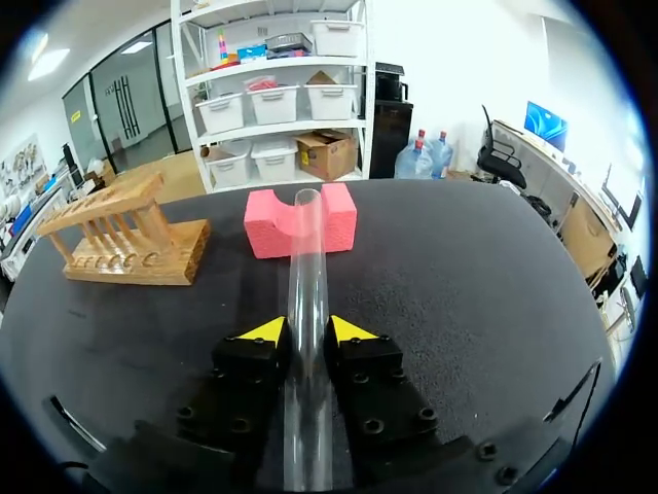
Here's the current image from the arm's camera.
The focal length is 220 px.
Measured from the camera, the pink foam block @ (339, 218) is 15.3 cm away.
The point at (428, 275) has a depth from the camera of 15.4 cm.
The camera is separated from the point at (481, 144) by 174.1 cm.
The camera sees the wooden test tube rack @ (129, 242) at a depth of 16.6 cm.
The z-distance from the camera to the point at (306, 98) is 117.0 cm.
The camera is separated from the point at (298, 234) by 13.5 cm.
